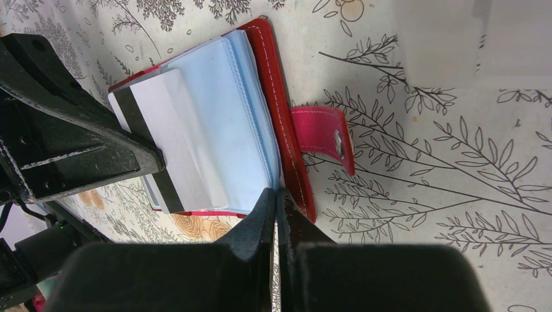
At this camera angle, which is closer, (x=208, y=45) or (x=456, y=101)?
(x=456, y=101)

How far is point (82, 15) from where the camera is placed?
20.7cm

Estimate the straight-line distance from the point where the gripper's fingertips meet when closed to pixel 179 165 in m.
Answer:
0.07

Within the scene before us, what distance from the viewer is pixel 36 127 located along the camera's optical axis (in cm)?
17.0

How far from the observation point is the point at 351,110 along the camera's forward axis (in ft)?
0.38

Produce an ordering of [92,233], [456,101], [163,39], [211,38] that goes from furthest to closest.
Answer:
[92,233]
[163,39]
[211,38]
[456,101]

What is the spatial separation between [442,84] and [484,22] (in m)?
0.02

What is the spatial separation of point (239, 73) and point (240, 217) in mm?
93

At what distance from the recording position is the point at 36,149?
0.563 feet

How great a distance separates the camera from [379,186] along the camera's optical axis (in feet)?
0.40

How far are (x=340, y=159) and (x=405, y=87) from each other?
1.54 inches

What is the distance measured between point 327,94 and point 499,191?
2.85 inches

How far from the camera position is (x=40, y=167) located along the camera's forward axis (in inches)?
6.78

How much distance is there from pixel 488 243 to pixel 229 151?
12.2 cm

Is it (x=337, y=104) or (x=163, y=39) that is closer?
(x=337, y=104)

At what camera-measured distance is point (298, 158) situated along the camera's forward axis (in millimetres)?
137

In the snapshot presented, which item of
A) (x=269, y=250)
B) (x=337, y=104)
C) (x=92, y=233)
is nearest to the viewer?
(x=269, y=250)

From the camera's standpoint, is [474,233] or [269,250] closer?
[269,250]

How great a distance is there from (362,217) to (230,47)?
10.0 centimetres

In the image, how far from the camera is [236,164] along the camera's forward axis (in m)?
0.15

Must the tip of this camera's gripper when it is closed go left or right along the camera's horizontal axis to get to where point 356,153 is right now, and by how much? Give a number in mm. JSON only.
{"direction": "right", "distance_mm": 35}

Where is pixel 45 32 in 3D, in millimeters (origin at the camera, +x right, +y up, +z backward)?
(-210, 115, -251)

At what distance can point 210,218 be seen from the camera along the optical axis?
205 mm

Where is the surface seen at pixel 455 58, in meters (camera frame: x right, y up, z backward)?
(0.058, 0.033, -0.091)

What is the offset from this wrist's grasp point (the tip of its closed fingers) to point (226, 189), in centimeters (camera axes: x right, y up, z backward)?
(-3.0, 0.0, -1.9)

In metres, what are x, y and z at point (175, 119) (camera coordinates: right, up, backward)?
(-0.061, 0.023, -0.165)

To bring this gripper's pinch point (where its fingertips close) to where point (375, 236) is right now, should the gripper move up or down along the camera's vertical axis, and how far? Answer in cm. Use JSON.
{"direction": "down", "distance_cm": 1.8}
